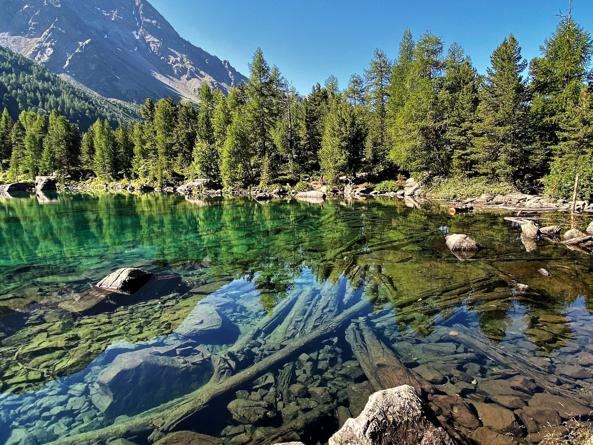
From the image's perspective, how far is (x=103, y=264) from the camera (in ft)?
52.2

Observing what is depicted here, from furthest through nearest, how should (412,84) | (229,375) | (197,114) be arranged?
(197,114)
(412,84)
(229,375)

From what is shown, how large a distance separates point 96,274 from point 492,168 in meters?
40.9

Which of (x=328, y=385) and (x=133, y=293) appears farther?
(x=133, y=293)

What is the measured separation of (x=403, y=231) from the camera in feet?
70.4

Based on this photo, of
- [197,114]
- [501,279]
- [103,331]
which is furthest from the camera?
[197,114]

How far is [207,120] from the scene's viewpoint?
6813 centimetres

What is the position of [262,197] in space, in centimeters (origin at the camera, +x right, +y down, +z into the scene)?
(-509, -371, 5035)

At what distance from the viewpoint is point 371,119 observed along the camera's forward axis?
2220 inches

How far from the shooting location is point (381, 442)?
4152 millimetres

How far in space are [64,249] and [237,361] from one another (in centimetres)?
1653

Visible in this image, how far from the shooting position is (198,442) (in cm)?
553

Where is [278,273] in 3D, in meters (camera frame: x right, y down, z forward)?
(-0.76, 2.11, 14.08)

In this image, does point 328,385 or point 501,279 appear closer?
point 328,385

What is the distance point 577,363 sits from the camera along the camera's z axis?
708 centimetres

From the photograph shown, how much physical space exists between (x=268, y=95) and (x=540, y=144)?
140 feet

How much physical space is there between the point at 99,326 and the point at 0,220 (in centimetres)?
2912

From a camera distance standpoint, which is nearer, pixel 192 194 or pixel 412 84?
pixel 412 84

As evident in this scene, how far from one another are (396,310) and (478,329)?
215 cm

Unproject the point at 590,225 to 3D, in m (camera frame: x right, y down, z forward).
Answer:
(16.85, 0.18, 19.26)

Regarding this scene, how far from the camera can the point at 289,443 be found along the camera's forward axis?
4723mm

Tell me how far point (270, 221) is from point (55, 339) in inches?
765

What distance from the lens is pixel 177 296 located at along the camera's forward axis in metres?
11.8
